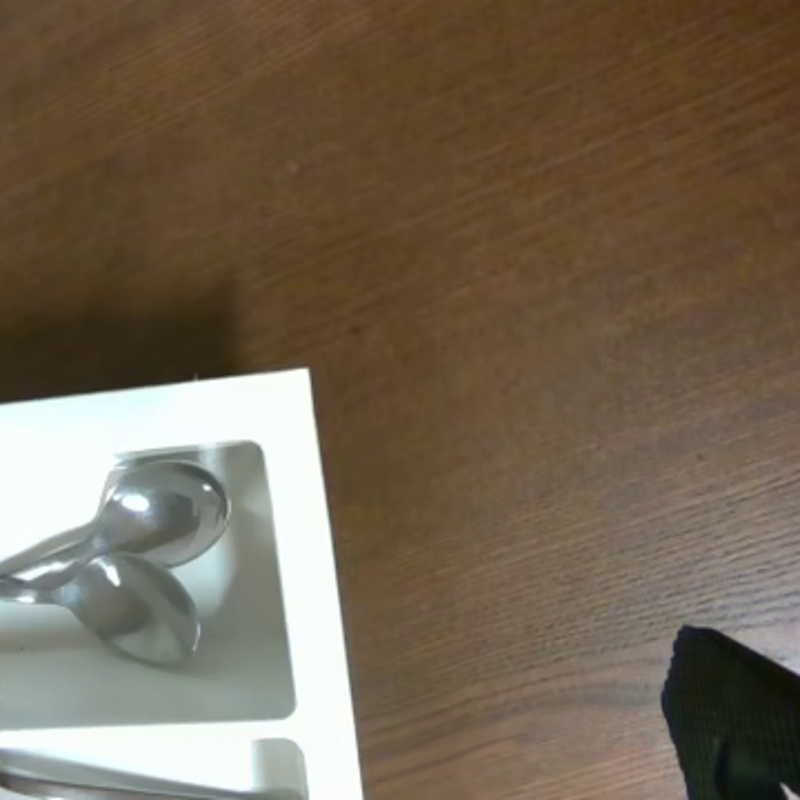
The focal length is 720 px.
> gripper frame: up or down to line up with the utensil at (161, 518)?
It's down in the gripper's frame.
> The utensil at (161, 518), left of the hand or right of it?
Left, no doubt.
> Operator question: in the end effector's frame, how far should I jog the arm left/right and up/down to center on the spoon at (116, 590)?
You'd move 7.8 cm to the left and 11.2 cm down.
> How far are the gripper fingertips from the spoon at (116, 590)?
20.2 cm from the fingertips.
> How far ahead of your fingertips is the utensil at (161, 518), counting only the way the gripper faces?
Something like 15.4 cm.
